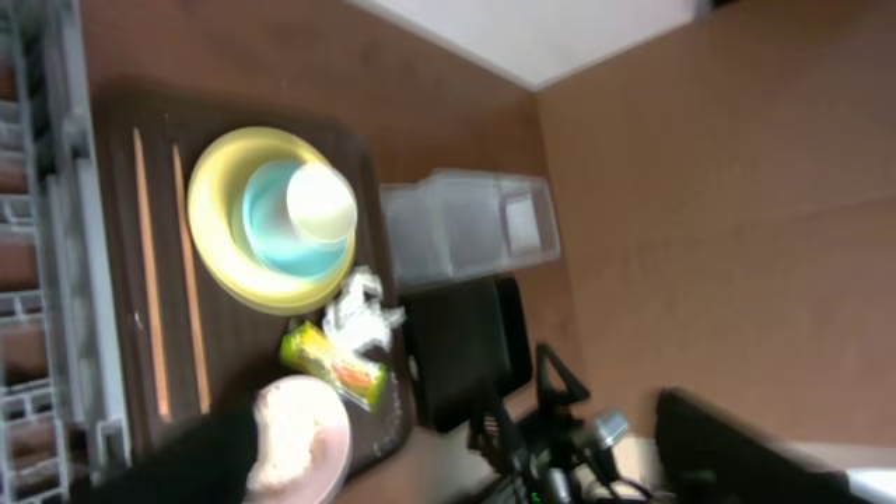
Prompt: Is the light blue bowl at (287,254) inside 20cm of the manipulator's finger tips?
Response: No

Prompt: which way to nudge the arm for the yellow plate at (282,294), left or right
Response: Left

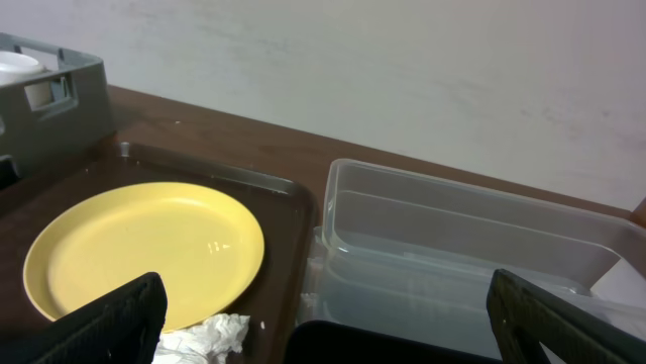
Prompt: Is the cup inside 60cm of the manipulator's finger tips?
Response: Yes

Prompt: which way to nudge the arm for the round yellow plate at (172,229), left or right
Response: Left

